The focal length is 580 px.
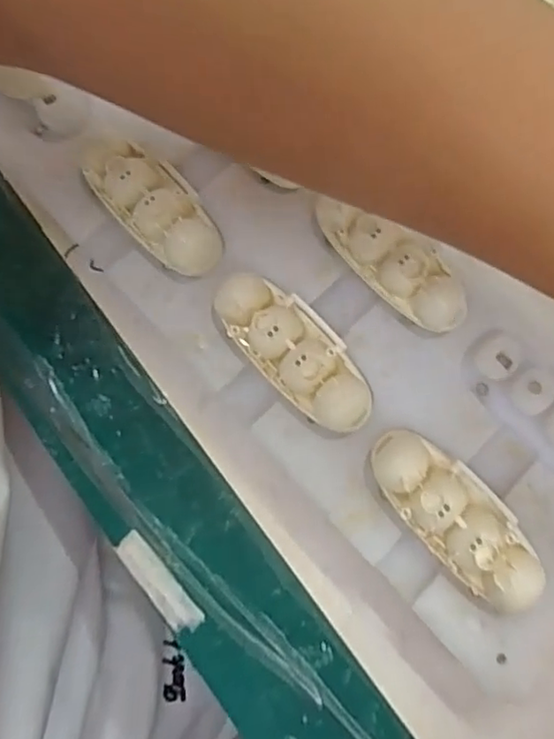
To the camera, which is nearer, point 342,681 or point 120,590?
point 342,681

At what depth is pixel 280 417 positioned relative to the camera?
0.200 m

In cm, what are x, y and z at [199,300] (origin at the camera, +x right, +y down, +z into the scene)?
(-2.5, -2.5, 20.6)

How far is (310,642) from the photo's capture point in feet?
0.705

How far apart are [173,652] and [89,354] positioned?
19.1cm

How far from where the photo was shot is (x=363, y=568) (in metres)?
0.213

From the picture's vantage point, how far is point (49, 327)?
9.44 inches

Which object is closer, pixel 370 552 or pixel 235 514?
pixel 370 552

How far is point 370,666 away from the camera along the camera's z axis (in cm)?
21.0

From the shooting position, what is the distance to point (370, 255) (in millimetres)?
192

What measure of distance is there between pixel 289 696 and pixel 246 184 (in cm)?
17.2

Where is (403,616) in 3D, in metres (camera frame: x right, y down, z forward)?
(0.045, 0.080, 0.209)

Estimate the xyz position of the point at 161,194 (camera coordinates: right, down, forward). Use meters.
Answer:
(-0.038, -0.061, 0.203)

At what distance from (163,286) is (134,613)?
18.0 centimetres

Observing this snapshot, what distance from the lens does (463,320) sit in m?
0.189

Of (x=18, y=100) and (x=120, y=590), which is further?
(x=120, y=590)

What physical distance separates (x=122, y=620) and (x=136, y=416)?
0.440 ft

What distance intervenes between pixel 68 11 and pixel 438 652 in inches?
8.37

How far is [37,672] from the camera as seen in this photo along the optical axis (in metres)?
0.243

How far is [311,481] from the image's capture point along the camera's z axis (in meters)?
0.199

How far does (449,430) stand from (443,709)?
3.51 inches

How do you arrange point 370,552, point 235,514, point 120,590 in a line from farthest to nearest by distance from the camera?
1. point 120,590
2. point 235,514
3. point 370,552

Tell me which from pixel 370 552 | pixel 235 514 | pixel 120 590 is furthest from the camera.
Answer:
pixel 120 590
